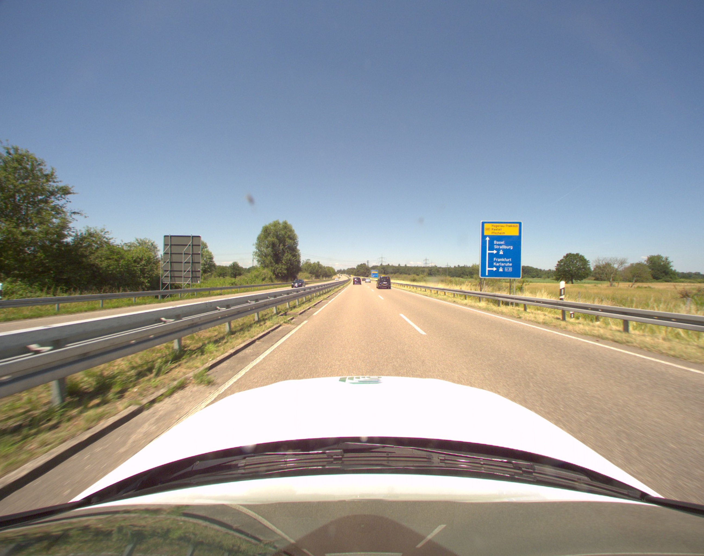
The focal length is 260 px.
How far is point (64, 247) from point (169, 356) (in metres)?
19.9

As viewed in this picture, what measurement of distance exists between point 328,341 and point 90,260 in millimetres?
19513

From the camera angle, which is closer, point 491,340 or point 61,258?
point 491,340

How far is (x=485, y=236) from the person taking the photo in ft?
53.3

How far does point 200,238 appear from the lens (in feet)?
75.5

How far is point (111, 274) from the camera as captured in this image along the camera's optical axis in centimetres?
1775

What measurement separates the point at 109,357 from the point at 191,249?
2289 cm

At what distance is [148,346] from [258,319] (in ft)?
16.4

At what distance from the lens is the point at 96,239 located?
17.5 m

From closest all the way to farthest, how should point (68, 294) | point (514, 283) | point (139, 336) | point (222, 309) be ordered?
point (139, 336)
point (222, 309)
point (68, 294)
point (514, 283)

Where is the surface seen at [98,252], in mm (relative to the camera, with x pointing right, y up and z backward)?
(-16733, 1525, -17044)

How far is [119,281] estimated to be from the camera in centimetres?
1829

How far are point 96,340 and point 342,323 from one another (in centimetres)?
595

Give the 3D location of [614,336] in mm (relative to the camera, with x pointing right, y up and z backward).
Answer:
(6116, -1399, -6253)

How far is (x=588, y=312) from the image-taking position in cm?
760

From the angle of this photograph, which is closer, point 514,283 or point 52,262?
point 52,262

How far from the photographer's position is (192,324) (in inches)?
202

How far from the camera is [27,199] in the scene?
1481 centimetres

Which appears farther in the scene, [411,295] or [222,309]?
[411,295]

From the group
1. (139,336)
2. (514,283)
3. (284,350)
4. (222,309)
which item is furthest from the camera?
(514,283)

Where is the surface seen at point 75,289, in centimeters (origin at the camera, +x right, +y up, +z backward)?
(-1734, -80, -1624)

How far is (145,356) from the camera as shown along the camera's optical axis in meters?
4.89

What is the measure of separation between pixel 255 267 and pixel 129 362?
52.0m
